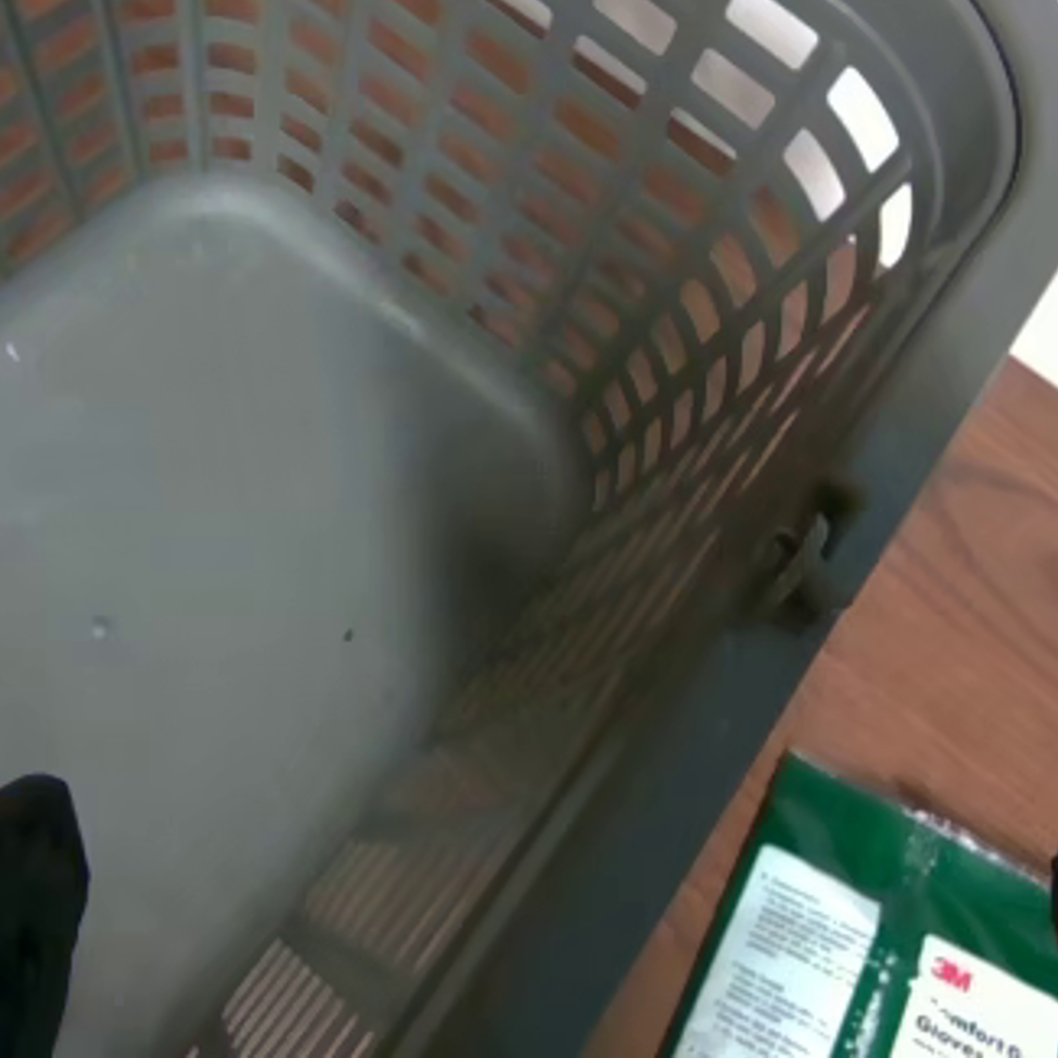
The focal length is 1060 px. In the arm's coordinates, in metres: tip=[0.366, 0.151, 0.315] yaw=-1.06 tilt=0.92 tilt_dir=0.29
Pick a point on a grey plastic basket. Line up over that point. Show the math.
Grey plastic basket: pixel (496, 193)
Going straight down, the gripper lands at: (323, 923)
Offset right in the image ≈ 0.029 m
Offset up in the image ≈ 0.240 m
Image right, in the arm's axes = (cos(yaw), sin(yaw)) = (cos(-1.06), sin(-1.06)) = (0.489, -0.872)
Image up, in the arm's axes = (-sin(yaw), cos(yaw)) = (0.872, 0.489)
Move = offset right * image right + offset up * image up = 0.029 * (0.489, -0.872) + 0.240 * (0.872, 0.489) = (0.223, 0.092) m
New position = tip + move = (0.366, 0.151) + (0.223, 0.092) = (0.589, 0.243) m
Distance to move = sqrt(0.223^2 + 0.092^2) = 0.241 m
Lined up to begin with (within 0.02 m)? 0.241 >= 0.02, so no
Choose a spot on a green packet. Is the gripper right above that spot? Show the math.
Green packet: pixel (880, 948)
Going straight down, the gripper lands at: (323, 923)
Offset right in the image ≈ 0.209 m
Offset up in the image ≈ -0.006 m
Image right, in the arm's axes = (cos(yaw), sin(yaw)) = (cos(-1.06), sin(-1.06)) = (0.489, -0.872)
Image up, in the arm's axes = (-sin(yaw), cos(yaw)) = (0.872, 0.489)
Move = offset right * image right + offset up * image up = 0.209 * (0.489, -0.872) + (-0.006) * (0.872, 0.489) = (0.097, -0.185) m
New position = tip + move = (0.366, 0.151) + (0.097, -0.185) = (0.463, -0.034) m
Distance to move = sqrt(0.097^2 + (-0.185)^2) = 0.209 m
Lined up (within 0.02 m)? 0.209 >= 0.02, so no
